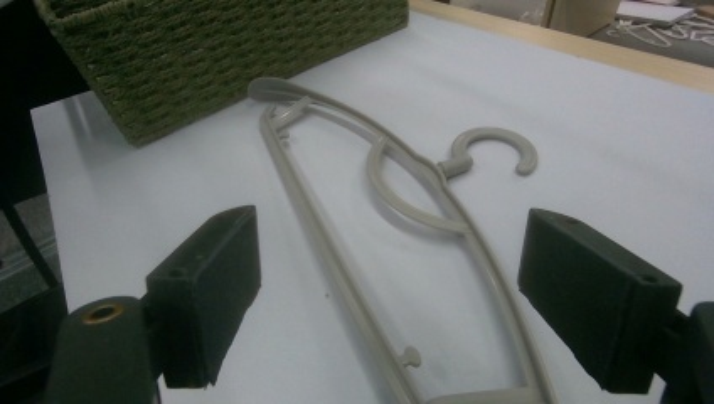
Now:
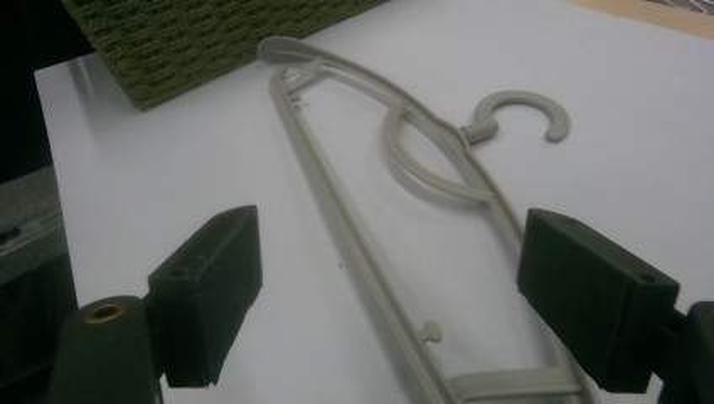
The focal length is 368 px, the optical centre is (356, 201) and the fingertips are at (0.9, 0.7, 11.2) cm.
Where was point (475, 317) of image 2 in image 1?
[452, 342]
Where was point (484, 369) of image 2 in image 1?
[460, 391]
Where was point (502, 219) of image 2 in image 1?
[477, 249]
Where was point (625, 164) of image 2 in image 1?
[589, 195]
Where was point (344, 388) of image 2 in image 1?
out of view
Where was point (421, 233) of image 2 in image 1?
[402, 263]
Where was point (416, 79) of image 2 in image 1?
[397, 117]
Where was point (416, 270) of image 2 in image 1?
[398, 298]
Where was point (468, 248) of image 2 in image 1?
[446, 277]
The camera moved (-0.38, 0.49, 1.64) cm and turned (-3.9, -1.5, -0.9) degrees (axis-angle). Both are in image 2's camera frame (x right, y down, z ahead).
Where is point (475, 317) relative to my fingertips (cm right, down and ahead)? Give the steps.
In image 1: (452, 342)
Lens distortion: small
Without the rotation = (452, 342) rotated by (3.9, 1.5, 0.9) degrees = (458, 316)
Parallax in x = 458 − 475 = -17 px
Pixels from centre = 458 − 356 = 102 px
Depth = (focal length × move right − pixels from centre × move ahead) ÷ parallax = (368 × (-0.38) − 102 × 1.64) ÷ (-17) = (-139.84 − 167.28) ÷ (-17) = -307.12 ÷ (-17) = 18.1 cm
Right of the camera = (x − centre x) × depth ÷ focal length = (475 − 356) × 18.1 ÷ 368 = 5.9 cm
Down from the camera = (y − centre y) × depth ÷ focal length = (317 − 201) × 18.1 ÷ 368 = 5.7 cm
From the fingertips = (right, down, depth) − fingertips = (5.9, 5.7, 18.1) − (0.9, 0.7, 11.2) = (5.0, 5.0, 6.9) cm
Between the fingers? no
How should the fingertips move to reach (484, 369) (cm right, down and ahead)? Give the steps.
In image 1: (460, 391)
Lens distortion: small
Without the rotation = (460, 391) rotated by (3.9, 1.5, 0.9) degrees = (464, 363)
Parallax in x = 464 − 484 = -20 px
Pixels from centre = 464 − 356 = 108 px
Depth = (focal length × move right − pixels from centre × move ahead) ÷ parallax = (368 × (-0.38) − 108 × 1.64) ÷ (-20) = (-139.84 − 177.12) ÷ (-20) = -316.96 ÷ (-20) = 15.8 cm
Right of the camera = (x − centre x) × depth ÷ focal length = (484 − 356) × 15.8 ÷ 368 = 5.5 cm
Down from the camera = (y − centre y) × depth ÷ focal length = (369 − 201) × 15.8 ÷ 368 = 7.2 cm
From the fingertips = (right, down, depth) − fingertips = (5.5, 7.2, 15.8) − (0.9, 0.7, 11.2) = (4.6, 6.5, 4.6) cm
Between the fingers? no
